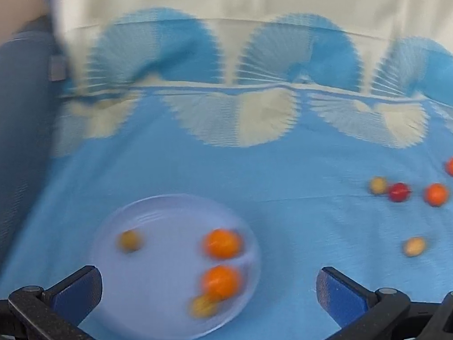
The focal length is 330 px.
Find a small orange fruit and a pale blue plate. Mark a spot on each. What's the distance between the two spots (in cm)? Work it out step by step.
Small orange fruit: pixel (221, 280), depth ~ 33.1 cm
Pale blue plate: pixel (150, 286), depth ~ 34.7 cm
Difference across the image ~ 7.8 cm
Depth difference = 34.7 - 33.1 = 1.6 cm
Distance = sqrt(difference across the image**2 + depth difference**2) = sqrt(7.8**2 + 1.6**2) = 8.0 cm
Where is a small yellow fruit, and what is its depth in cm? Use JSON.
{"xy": [414, 246], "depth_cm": 36.7}
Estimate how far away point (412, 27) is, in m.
0.546
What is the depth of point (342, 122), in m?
0.562
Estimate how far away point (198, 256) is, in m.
0.376
